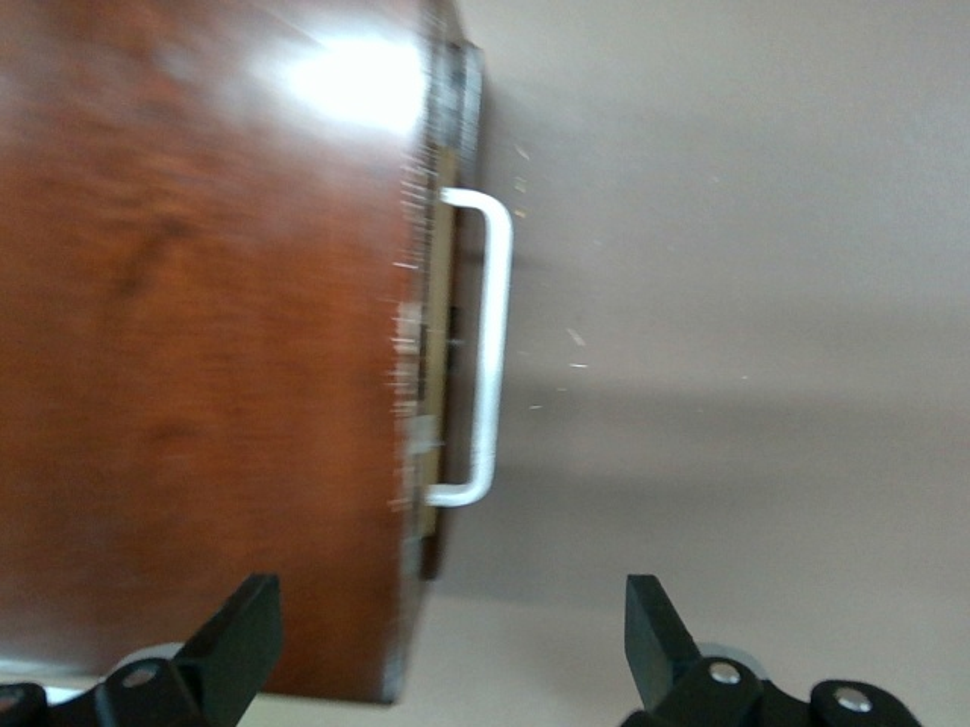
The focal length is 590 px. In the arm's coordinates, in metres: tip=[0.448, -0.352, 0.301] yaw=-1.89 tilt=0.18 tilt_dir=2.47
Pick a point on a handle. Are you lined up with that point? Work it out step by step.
Handle: pixel (488, 349)
Where the gripper would land: (490, 402)
Error right in the image ≈ -0.001 m
Error up in the image ≈ 0.028 m
Image right, in the arm's axes = (cos(yaw), sin(yaw)) = (cos(-1.89), sin(-1.89)) = (-0.314, -0.949)
Image up, in the arm's axes = (-sin(yaw), cos(yaw)) = (0.949, -0.314)
Move = error right · image right + error up · image up = -0.001 · (-0.314, -0.949) + 0.028 · (0.949, -0.314) = (0.027, -0.008) m
Goal = tip + move = (0.448, -0.352) + (0.027, -0.008) = (0.475, -0.360) m
Distance to move = √(0.027² + (-0.008)²) = 0.028 m
Lined up (within 0.02 m)? 0.028 ≥ 0.02, so no
